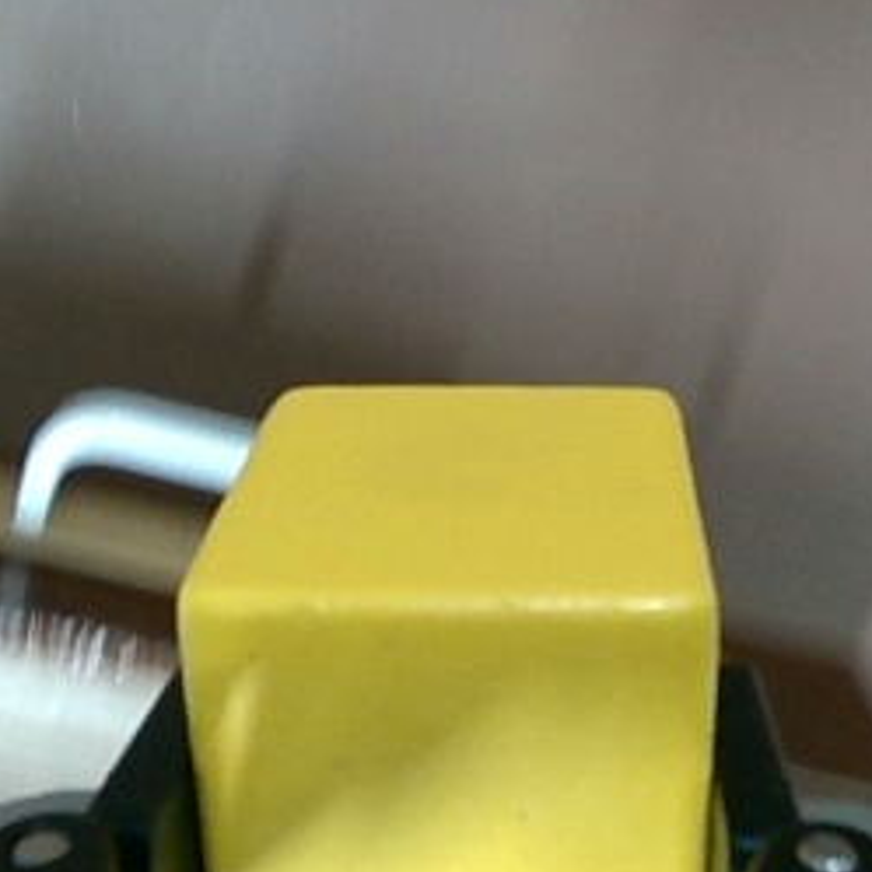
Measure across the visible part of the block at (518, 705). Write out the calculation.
Real size ≈ 5.5 cm
Edges: (187, 705), (716, 705)
Apparent size = 716 - 187 = 529 px
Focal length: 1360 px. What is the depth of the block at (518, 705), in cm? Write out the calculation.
Distance from the camera = focal length · real size / apparent size = 1360 · 5.5 / 529 = 14.1 cm
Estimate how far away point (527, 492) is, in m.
0.162
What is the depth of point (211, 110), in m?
0.456
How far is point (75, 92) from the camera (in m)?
0.450
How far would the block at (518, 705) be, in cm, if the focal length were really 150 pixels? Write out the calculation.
Distance from the camera = focal length · real size / apparent size = 150 · 5.5 / 529 = 1.6 cm
